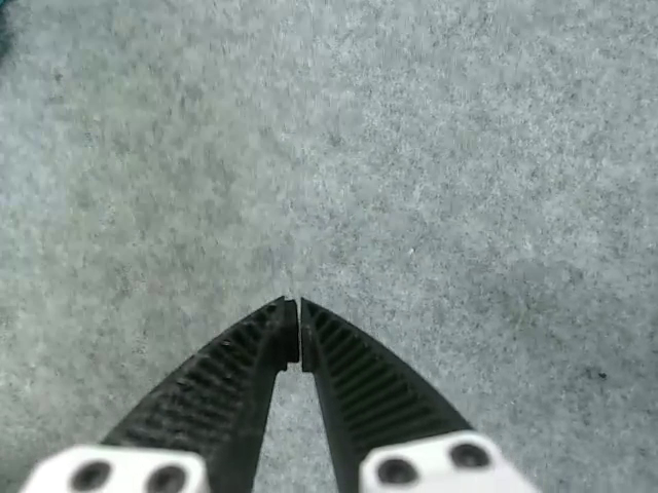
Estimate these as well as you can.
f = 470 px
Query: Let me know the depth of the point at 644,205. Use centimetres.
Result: 20.4 centimetres
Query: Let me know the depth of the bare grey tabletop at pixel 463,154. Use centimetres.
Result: 21.8 centimetres
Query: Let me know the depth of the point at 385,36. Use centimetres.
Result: 23.0 centimetres
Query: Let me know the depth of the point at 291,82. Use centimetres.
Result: 23.3 centimetres
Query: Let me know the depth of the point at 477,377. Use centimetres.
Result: 20.4 centimetres
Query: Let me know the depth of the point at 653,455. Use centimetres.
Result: 19.1 centimetres
